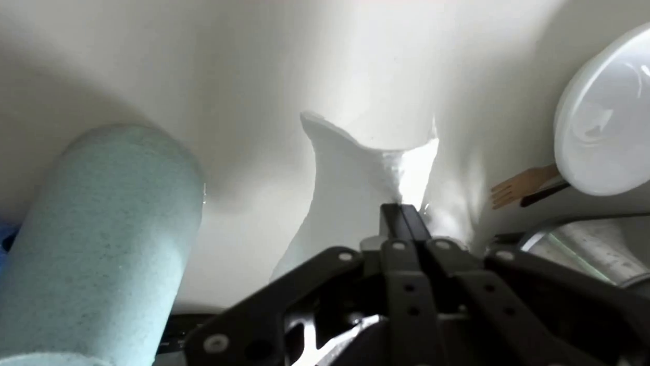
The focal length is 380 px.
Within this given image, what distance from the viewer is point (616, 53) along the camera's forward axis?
268mm

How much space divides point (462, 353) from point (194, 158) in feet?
0.732

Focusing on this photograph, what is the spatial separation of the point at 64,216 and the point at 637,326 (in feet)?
0.657

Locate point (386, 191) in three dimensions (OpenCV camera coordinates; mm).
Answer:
(28, 4, 172)

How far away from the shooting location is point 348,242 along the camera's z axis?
19.9 centimetres

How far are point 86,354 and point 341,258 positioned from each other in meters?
0.087

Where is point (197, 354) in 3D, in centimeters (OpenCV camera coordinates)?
(-2.7, 3.6, 8.1)

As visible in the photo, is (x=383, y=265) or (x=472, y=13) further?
(x=472, y=13)

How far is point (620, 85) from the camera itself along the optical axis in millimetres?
299

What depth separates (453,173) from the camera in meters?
0.322

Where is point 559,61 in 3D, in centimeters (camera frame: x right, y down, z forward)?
(18.2, -9.4, 29.5)

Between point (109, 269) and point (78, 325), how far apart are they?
2.6 cm

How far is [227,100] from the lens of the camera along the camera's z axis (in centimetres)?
25.0

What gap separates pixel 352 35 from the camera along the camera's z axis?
25.0 centimetres

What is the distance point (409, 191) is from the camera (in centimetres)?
17.0

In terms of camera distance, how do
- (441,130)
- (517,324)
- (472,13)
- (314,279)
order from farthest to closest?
(441,130), (472,13), (314,279), (517,324)

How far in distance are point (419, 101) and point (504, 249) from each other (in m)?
0.180

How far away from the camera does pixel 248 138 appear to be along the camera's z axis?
0.266m

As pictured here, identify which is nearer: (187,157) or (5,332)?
(5,332)

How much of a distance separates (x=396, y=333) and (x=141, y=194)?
0.157 meters

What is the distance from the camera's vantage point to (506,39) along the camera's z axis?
276 mm

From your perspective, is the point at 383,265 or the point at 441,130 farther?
the point at 441,130

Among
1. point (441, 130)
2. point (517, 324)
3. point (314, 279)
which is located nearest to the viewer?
point (517, 324)
